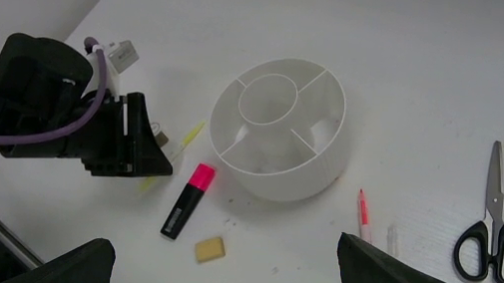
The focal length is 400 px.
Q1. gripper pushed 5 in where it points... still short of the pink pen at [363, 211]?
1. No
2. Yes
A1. 2

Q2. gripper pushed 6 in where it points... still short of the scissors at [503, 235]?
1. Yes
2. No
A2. 2

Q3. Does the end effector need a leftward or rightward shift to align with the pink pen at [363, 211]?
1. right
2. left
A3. 1

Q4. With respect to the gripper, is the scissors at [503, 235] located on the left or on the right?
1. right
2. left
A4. 1

